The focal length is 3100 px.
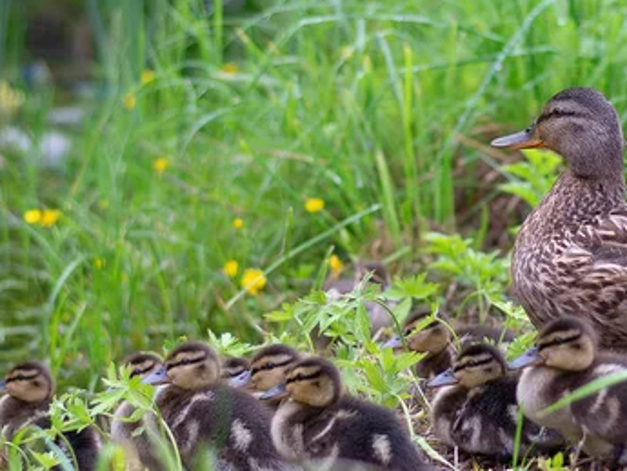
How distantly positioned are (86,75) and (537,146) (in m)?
11.6

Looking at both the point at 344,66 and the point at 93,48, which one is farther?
the point at 93,48

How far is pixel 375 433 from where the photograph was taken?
711cm

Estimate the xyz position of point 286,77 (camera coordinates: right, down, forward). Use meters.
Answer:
(-0.11, -0.64, 12.47)

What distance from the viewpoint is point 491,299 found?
30.0ft

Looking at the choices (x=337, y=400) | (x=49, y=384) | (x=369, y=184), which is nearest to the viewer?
(x=337, y=400)

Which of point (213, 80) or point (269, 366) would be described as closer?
point (269, 366)

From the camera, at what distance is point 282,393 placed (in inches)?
309

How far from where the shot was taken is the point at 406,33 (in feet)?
41.7

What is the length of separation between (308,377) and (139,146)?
18.5 feet

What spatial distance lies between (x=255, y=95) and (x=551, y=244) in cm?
430

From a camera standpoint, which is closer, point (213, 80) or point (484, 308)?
point (484, 308)

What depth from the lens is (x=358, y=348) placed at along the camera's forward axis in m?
8.69

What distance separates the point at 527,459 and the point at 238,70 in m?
7.24

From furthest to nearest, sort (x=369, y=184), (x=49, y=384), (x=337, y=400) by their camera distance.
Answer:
(x=369, y=184)
(x=49, y=384)
(x=337, y=400)

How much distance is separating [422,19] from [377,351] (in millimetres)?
3463

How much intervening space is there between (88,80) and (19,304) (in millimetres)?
7709

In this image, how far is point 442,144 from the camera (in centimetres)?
1168

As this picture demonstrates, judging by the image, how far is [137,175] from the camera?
12418 millimetres

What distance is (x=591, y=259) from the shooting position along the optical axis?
802cm

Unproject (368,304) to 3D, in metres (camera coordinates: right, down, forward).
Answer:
(0.18, 0.23, 10.25)

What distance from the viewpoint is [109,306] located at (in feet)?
35.5

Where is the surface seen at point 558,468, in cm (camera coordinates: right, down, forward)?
(55, 52, 694)
